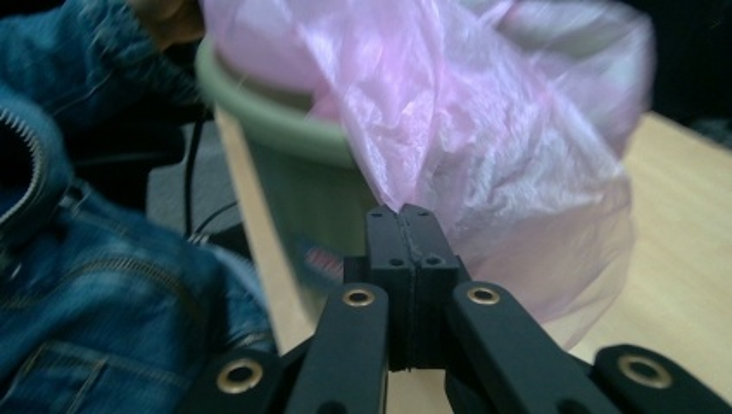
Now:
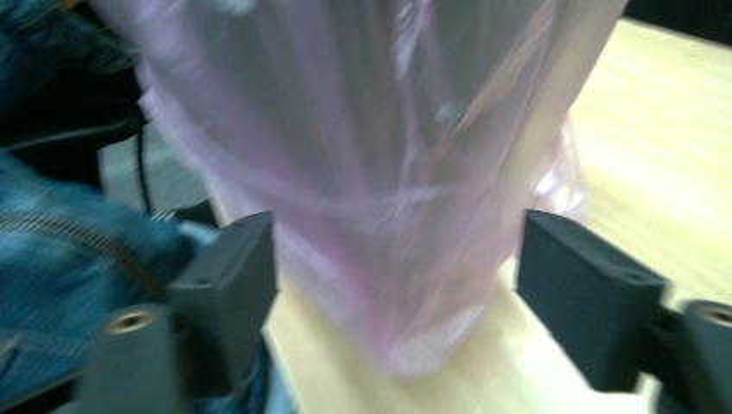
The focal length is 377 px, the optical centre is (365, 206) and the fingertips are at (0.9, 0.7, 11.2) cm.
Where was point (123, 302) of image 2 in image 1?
[180, 333]
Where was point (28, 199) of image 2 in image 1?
[120, 239]
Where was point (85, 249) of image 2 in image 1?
[159, 287]
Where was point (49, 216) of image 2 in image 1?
[136, 258]
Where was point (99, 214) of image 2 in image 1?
[165, 253]
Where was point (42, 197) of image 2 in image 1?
[126, 235]
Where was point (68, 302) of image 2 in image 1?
[142, 332]
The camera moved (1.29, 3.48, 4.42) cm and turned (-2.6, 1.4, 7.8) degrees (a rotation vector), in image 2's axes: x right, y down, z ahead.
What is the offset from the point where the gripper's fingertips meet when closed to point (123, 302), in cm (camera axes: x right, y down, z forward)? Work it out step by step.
Match in image 1: (180, 333)
Lens distortion: small
With the camera's turn undone = (180, 333) rotated by (2.6, -1.4, -7.8) degrees = (189, 340)
Shift in x = 189 - 123 = 66 px
Pixels from centre = 189 - 365 = -176 px
Depth = (focal length * move right - pixels from centre * move ahead) / shift = (377 * 1.29 - (-176) * 4.42) / 66 = (486.33 - (-777.92)) / 66 = 1264.25 / 66 = 19.2 cm
Right of the camera = (x - centre x) * depth / focal length = (123 - 365) * 19.2 / 377 = -12.3 cm
Down from the camera = (y - centre y) * depth / focal length = (302 - 206) * 19.2 / 377 = 4.9 cm
From the fingertips = (right, down, depth) - fingertips = (-12.3, 4.9, 19.2) - (0.9, 0.7, 11.2) = (-13.2, 4.2, 8.0) cm
Is that point where the fingertips would close? no
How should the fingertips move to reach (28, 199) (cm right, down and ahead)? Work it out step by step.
Match in image 1: (120, 239)
Lens distortion: small
With the camera's turn undone = (120, 239) rotated by (2.6, -1.4, -7.8) degrees = (114, 256)
Shift in x = 114 - 28 = 86 px
Pixels from centre = 114 - 365 = -251 px
Depth = (focal length * move right - pixels from centre * move ahead) / shift = (377 * 1.29 - (-251) * 4.42) / 86 = (486.33 - (-1109.42)) / 86 = 1595.75 / 86 = 18.6 cm
Right of the camera ~ -16.8 cm
Down from the camera ~ -0.4 cm
From the fingertips = (right, down, depth) - fingertips = (-16.8, -0.4, 18.6) - (0.9, 0.7, 11.2) = (-17.7, -1.1, 7.4) cm
Is that point where the fingertips would close? no
